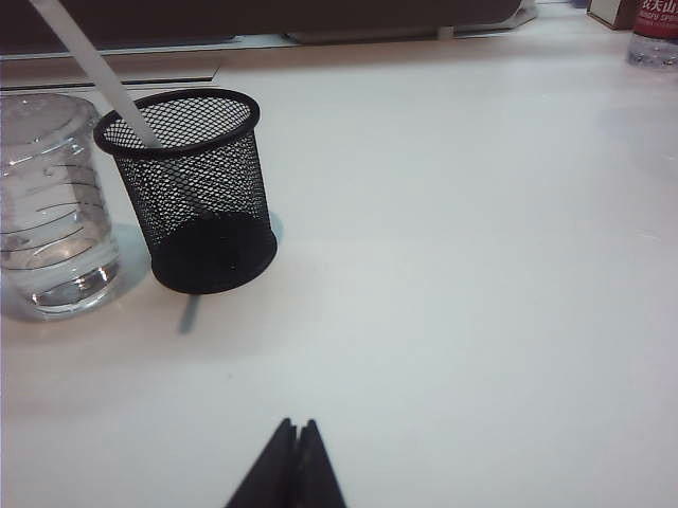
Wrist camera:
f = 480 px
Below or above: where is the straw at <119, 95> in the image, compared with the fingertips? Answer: In the image, the straw at <119, 95> is above the fingertips.
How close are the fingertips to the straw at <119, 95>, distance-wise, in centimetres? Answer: 19.0 cm in a straight line.
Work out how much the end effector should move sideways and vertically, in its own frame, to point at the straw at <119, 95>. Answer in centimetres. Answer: The gripper should go 9.7 cm to the left and 2.7 cm up.
